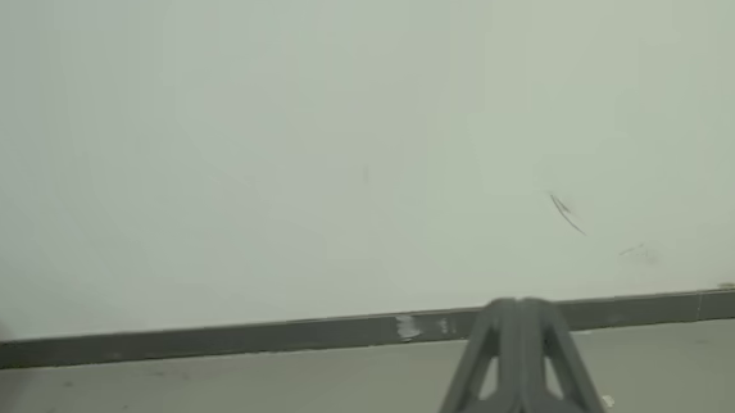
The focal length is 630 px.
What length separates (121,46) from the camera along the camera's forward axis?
24.58 inches

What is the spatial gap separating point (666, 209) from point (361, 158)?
1.043 ft

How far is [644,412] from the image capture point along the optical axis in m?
0.580

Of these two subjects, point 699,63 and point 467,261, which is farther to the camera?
point 467,261

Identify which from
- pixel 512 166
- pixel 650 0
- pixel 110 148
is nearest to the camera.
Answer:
pixel 650 0

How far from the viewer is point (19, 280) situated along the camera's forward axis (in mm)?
825

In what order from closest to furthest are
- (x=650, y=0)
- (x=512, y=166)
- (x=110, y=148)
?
(x=650, y=0)
(x=512, y=166)
(x=110, y=148)

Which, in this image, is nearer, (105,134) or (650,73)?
(650,73)

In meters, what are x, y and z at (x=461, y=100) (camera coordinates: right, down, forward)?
(0.088, -0.099, 0.586)

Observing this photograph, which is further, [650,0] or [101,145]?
[101,145]

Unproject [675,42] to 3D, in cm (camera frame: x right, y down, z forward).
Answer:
(26.6, -14.6, 50.9)

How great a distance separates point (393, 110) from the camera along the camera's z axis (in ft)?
1.992

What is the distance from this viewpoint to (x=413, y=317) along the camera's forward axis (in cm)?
75.1

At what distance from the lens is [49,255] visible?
2.604ft

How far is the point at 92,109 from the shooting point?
66.9cm

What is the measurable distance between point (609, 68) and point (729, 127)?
13.5cm

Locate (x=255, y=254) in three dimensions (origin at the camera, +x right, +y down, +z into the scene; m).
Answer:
(-0.117, 0.053, 0.743)

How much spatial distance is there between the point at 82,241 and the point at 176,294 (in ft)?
0.364

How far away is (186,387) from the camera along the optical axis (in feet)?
2.509

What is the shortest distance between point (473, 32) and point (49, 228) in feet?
1.679

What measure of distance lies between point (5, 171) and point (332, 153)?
1.106 feet

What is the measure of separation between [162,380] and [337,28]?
456 mm

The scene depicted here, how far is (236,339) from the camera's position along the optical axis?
0.805 metres
